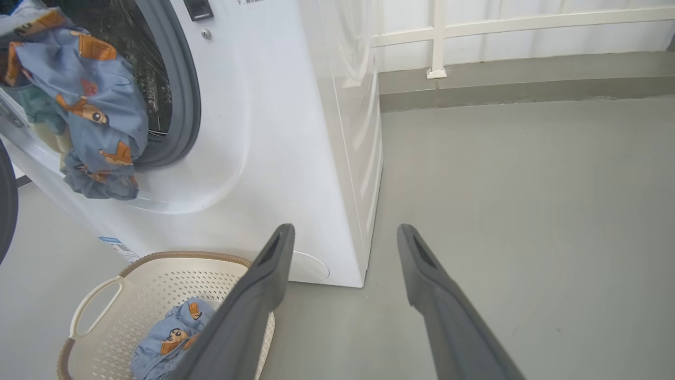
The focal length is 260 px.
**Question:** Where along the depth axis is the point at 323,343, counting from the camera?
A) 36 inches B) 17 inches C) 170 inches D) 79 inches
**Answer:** B) 17 inches

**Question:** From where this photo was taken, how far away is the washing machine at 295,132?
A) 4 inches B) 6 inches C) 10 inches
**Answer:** C) 10 inches

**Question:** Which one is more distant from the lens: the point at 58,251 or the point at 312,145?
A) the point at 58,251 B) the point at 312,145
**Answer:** A) the point at 58,251

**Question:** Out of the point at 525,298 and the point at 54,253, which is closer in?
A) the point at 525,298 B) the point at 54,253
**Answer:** A) the point at 525,298

